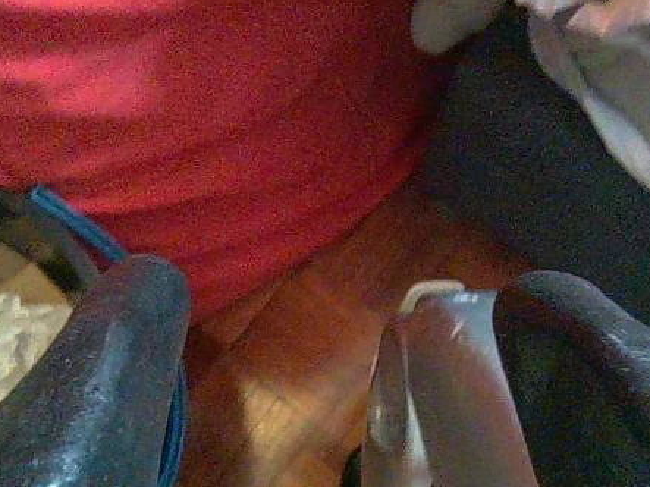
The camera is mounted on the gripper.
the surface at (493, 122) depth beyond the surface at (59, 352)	40.0 cm.
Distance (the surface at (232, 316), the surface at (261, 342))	4.1 cm.
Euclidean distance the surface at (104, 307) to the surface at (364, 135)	48.1 cm.
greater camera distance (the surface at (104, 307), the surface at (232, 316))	The surface at (232, 316).
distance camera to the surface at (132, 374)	6.7 cm.
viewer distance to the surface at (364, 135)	54.0 cm.
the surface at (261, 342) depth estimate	58.8 cm.
